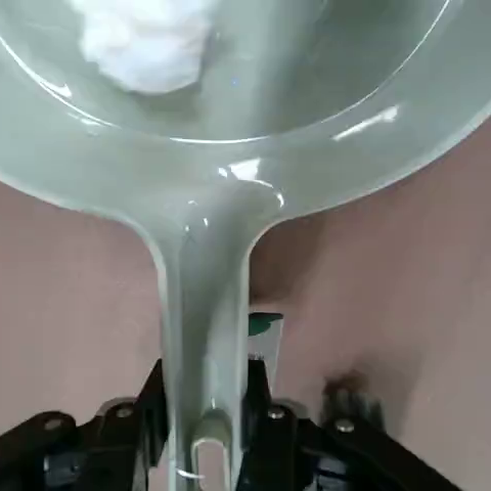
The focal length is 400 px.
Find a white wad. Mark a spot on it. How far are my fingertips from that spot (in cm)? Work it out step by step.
Where the fingertips would meet: pixel (212, 380), depth: about 15.6 cm
White wad: pixel (147, 41), depth: about 15.7 cm
Forward = object depth - fingertip depth = 15.7 - 15.6 = 0.1 cm
Right of the fingertips: about -2.6 cm
Down from the fingertips: about -13.4 cm
Distance = sqrt(forward^2 + right^2 + down^2) = sqrt(0.1^2 + (-2.6)^2 + (-13.4)^2) = 13.7 cm
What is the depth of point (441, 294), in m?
0.203
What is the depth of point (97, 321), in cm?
21.9
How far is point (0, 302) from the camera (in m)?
0.216
